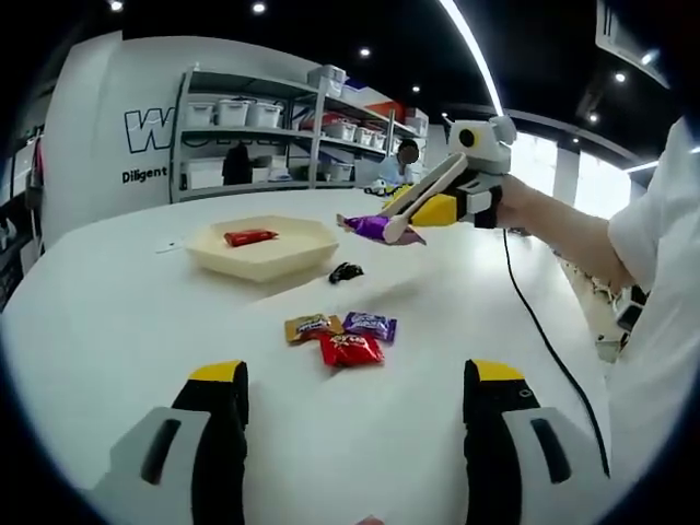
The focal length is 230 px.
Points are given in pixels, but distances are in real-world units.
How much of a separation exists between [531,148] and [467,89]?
199.7 centimetres

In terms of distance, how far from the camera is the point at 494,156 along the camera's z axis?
8.08 inches

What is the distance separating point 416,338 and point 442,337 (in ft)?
0.08

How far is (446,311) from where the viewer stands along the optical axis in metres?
0.23

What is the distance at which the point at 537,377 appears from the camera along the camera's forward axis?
131mm

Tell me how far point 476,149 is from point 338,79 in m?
2.96

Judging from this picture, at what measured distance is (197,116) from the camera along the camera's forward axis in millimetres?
1394

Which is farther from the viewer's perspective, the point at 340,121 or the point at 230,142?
the point at 340,121

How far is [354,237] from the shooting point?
1.428 feet

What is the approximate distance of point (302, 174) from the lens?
2804mm

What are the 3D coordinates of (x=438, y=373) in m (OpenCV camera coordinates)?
(0.060, 0.079, 0.146)

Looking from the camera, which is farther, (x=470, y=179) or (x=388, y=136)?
(x=388, y=136)

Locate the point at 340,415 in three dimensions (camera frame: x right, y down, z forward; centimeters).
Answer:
(-0.8, 8.6, 11.2)

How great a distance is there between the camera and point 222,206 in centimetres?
66.3

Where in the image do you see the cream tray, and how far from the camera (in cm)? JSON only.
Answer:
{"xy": [224, 260], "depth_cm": 22.1}

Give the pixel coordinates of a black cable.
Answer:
(553, 354)

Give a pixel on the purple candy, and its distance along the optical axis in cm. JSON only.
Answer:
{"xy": [370, 226], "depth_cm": 20.0}

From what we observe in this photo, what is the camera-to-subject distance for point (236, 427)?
2.32 inches

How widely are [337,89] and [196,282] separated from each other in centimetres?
300.3

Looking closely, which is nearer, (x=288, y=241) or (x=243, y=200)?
(x=288, y=241)
